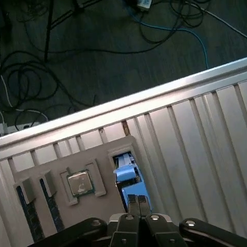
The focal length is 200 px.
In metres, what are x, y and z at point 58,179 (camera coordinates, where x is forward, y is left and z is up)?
(0.327, 0.106, -0.091)

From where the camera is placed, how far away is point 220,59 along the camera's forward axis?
117.0cm

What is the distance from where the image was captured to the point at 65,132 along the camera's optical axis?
34.0 centimetres

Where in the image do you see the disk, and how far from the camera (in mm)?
(126, 174), 174 mm

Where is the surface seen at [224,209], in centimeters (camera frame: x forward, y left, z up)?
(34.0, -17.2, -14.7)

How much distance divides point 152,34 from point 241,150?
39.36 inches

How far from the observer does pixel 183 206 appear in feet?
1.112

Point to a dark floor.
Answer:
(94, 46)

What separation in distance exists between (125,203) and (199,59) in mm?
1170

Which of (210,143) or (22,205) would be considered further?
(210,143)

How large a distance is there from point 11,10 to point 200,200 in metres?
1.374

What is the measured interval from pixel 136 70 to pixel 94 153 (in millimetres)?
911

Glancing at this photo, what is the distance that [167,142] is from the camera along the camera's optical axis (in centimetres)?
34.0

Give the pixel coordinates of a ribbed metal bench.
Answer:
[207, 129]

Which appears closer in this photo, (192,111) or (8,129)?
(192,111)

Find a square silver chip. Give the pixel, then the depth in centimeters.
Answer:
(80,182), 31.8 centimeters

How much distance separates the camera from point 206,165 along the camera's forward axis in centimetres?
34.0

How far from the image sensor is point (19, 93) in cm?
116.8

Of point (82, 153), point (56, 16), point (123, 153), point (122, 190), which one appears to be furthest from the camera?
point (56, 16)

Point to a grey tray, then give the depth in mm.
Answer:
[92, 157], 329 mm

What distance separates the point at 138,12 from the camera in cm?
117.1

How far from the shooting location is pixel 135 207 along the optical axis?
0.133m
